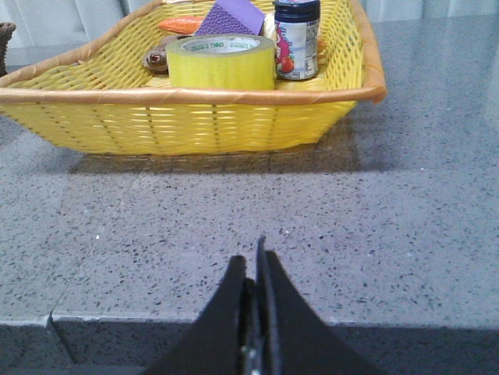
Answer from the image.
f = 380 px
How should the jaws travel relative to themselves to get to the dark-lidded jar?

right: 4.6 cm, up: 8.6 cm and forward: 32.8 cm

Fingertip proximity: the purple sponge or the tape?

the tape

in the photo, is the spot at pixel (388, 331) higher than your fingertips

no

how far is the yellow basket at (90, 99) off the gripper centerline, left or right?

left: 11.0 cm

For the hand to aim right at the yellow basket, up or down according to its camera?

up

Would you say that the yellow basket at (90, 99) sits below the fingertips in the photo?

no

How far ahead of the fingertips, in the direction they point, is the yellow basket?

16.5 cm

